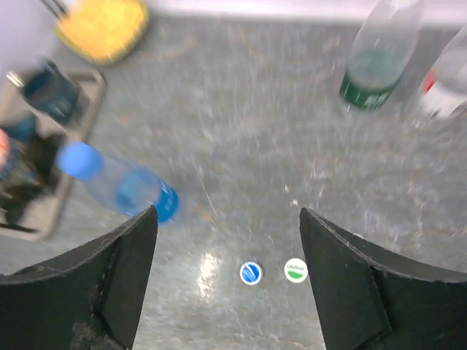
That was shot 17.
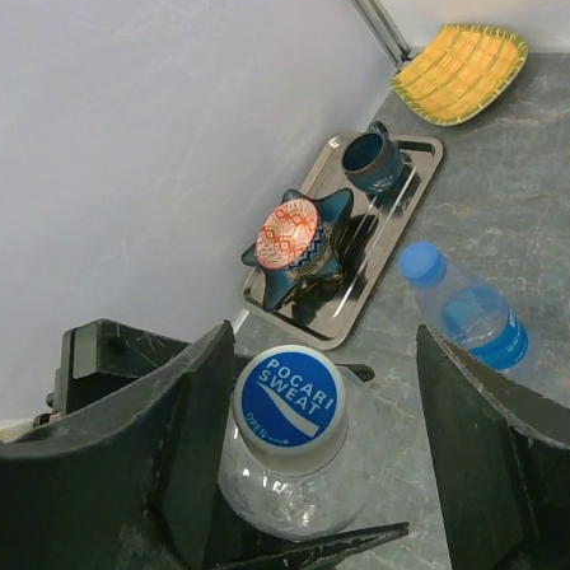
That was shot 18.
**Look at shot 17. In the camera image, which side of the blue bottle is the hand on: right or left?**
right

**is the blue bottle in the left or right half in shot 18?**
right

